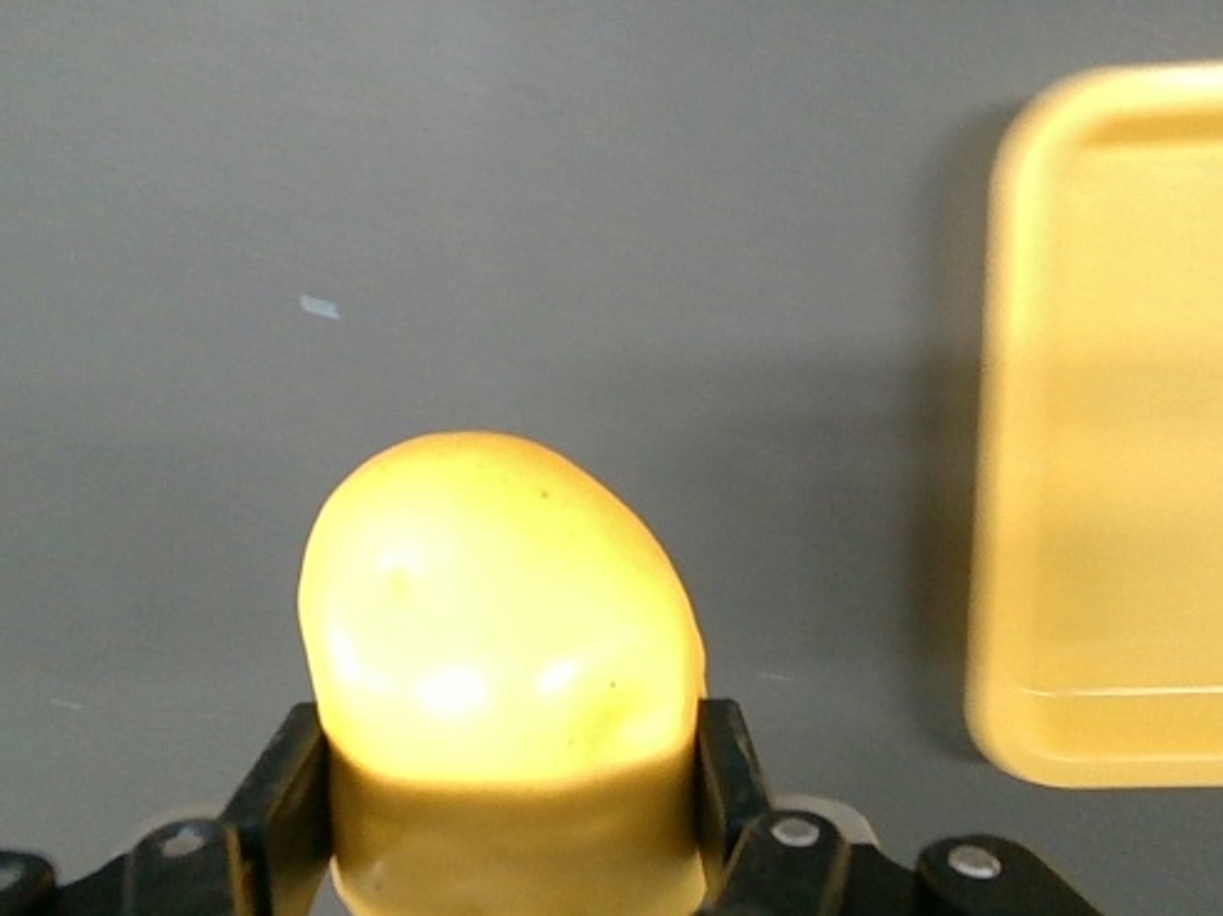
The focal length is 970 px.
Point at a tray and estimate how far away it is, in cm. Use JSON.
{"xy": [1167, 440], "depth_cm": 35.6}
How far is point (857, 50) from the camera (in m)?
0.334
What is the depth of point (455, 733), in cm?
13.4
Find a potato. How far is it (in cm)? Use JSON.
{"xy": [494, 664], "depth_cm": 13.3}
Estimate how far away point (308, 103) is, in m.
0.349
